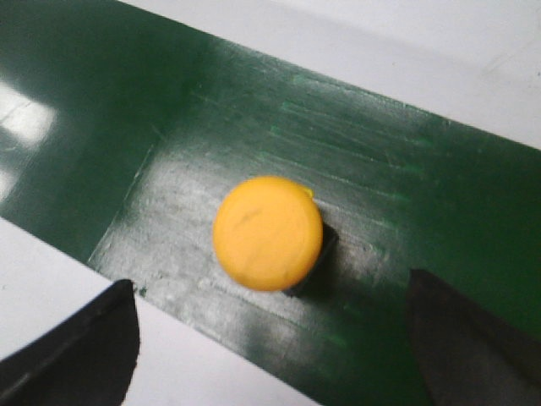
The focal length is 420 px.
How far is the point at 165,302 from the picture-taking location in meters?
0.214

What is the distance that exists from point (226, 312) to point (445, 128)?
140mm

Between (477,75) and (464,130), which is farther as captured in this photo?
(477,75)

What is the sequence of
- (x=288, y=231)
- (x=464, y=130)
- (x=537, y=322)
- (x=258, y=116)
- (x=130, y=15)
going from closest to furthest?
1. (x=288, y=231)
2. (x=537, y=322)
3. (x=464, y=130)
4. (x=258, y=116)
5. (x=130, y=15)

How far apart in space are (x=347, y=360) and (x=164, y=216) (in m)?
0.117

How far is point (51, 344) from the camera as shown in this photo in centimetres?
8.1

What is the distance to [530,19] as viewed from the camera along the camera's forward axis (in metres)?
0.282

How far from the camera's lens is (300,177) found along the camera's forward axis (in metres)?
0.215

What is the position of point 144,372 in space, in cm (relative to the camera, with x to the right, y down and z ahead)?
(-8.2, 11.9, 27.9)

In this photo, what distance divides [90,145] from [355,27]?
0.656 feet

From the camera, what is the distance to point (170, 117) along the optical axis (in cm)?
23.6

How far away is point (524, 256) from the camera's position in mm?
188

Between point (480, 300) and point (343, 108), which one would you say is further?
point (343, 108)

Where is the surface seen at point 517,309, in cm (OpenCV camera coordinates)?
(10.9, 5.1, 18.4)

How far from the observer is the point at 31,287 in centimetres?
30.7

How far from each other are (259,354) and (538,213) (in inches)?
5.67

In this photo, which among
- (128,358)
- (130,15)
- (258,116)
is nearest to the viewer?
(128,358)

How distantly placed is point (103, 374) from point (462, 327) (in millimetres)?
77

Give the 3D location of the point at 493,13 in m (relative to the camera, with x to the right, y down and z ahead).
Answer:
(0.154, -0.123, 0.287)

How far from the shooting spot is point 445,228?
0.196 meters

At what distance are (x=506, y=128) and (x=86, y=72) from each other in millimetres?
264

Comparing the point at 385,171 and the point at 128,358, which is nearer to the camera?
the point at 128,358

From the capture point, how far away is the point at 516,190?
19.4 centimetres
